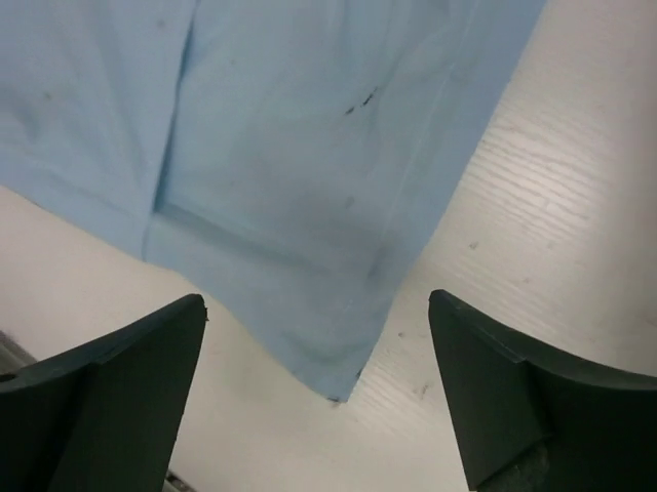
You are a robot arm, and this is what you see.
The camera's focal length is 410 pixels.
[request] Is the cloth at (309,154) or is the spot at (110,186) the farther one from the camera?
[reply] The spot at (110,186).
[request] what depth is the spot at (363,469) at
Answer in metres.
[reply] Approx. 0.245 m.
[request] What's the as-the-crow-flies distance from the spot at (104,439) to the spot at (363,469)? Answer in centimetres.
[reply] Approx. 19.9 cm.
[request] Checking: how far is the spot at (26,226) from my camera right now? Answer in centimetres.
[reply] Approx. 29.5 cm.
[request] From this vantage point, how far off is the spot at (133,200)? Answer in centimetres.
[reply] Approx. 26.9 cm.
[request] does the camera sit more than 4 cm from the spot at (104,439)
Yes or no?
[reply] Yes.
